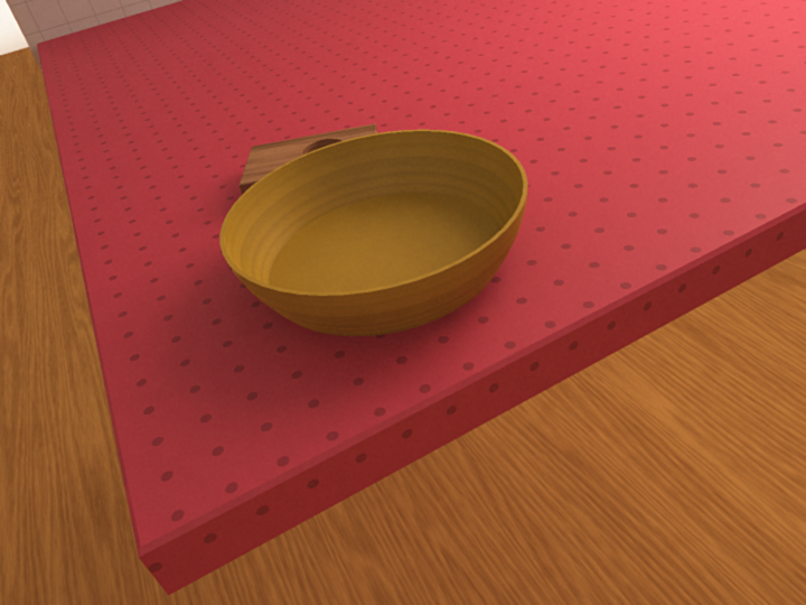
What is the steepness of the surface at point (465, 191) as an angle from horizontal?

roughly 61°

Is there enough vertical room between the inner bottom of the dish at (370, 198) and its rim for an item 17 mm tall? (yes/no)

yes

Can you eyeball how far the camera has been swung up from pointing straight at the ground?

roughly 52°

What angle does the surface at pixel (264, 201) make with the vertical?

roughly 16°

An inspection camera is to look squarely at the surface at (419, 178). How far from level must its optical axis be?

roughly 28°

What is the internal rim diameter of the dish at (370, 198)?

roughly 144 mm

